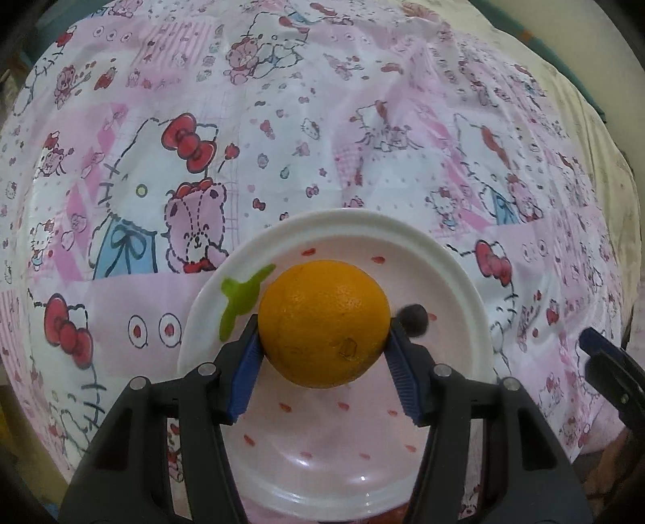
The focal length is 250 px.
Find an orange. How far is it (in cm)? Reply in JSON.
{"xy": [323, 315], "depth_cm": 9.0}
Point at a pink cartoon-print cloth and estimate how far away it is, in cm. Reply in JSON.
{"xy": [166, 132], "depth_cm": 14.2}
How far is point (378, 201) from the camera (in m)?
0.181
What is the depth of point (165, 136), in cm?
14.1
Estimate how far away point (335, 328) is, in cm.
9.0
